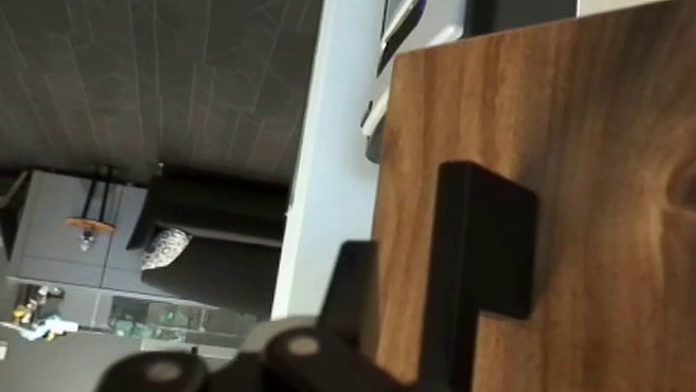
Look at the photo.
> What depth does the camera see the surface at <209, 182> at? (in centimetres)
562.3 centimetres.
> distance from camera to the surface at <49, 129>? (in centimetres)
509.1 centimetres.
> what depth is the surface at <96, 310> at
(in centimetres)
630.7 centimetres.
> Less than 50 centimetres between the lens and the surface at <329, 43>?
No.
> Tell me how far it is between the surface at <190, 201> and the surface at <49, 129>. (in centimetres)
98.3 centimetres.
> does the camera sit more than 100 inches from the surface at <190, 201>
Yes.
